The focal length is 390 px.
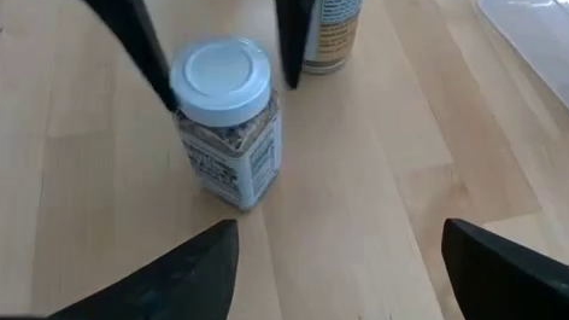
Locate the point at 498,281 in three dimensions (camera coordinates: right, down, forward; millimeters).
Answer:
(46, 26, 81)

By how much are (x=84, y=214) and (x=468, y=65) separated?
31.1 centimetres

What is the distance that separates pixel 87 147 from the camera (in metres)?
0.29

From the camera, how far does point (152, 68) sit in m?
0.18

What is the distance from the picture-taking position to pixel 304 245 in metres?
0.25

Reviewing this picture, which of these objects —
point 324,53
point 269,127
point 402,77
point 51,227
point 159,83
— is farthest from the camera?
point 402,77

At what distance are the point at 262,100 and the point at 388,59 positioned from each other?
0.18 metres

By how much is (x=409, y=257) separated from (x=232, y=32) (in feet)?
0.77

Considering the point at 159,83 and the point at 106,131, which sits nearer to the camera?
the point at 159,83

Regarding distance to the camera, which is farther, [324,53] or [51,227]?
[324,53]

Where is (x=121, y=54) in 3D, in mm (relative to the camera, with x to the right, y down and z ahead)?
(-133, -85, 332)

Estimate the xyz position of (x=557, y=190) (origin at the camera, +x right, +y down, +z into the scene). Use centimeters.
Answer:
(19.4, 2.1, 26.7)

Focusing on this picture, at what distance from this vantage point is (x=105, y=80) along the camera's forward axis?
31.9 centimetres

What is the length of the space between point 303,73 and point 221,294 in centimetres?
25.3

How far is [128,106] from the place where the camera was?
0.31 metres

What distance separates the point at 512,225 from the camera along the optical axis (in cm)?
25.4

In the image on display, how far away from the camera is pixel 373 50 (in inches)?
13.09

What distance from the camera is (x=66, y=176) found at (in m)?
0.28

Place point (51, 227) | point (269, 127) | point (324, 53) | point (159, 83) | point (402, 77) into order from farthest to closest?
point (402, 77) → point (324, 53) → point (51, 227) → point (269, 127) → point (159, 83)

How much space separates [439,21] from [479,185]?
164 mm

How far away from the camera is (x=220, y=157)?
0.665 ft

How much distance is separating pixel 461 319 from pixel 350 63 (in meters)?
0.21

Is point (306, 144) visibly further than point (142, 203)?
Yes
